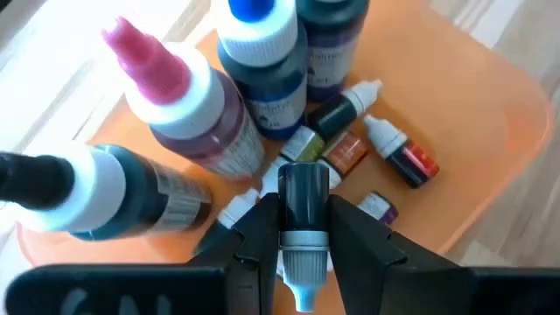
Prompt: The crowded orange tray at x=490, y=131: left or right of the hand? Tell me briefly.
Response: Right, judging by the image.

Prompt: Vertical offset of the crowded orange tray at x=490, y=131 w.r.t. gripper axis, end-effector frame. [cm] Answer in a sentence.
Response: Jog 1.4 cm up.

Prompt: From the tips of the fingers, how far forward along the approach axis is the crowded orange tray at x=490, y=131 in cm? Tell me briefly.
Response: Around 6.8 cm forward.

Prompt: Under 4.1 cm from my fingertips to the small dropper bottle at x=303, y=210? Return a boolean.
Response: true

